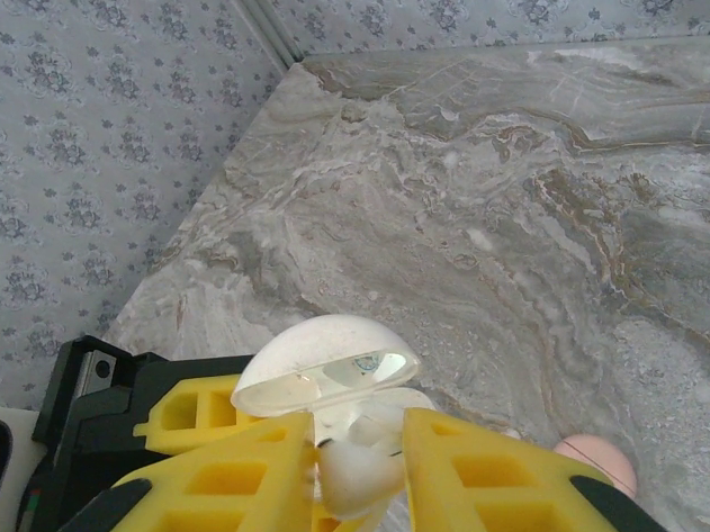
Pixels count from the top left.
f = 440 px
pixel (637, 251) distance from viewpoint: 34 centimeters.
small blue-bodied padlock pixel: Not found.
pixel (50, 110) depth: 53 centimeters.
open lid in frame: 1.
